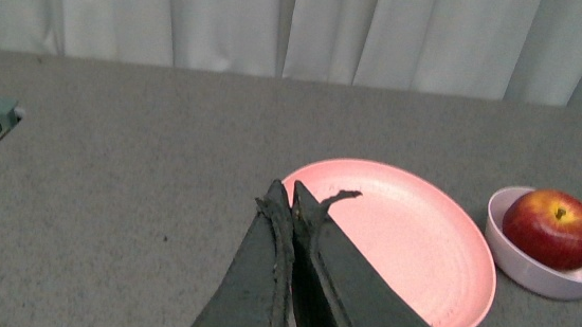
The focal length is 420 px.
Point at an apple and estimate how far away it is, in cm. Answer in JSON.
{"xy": [543, 222], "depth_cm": 40.5}
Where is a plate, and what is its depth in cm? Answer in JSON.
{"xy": [411, 231], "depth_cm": 46.0}
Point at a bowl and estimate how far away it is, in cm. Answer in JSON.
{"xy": [543, 280], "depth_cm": 39.6}
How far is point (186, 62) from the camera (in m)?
0.78
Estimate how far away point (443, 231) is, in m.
0.46
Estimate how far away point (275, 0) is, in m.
0.68
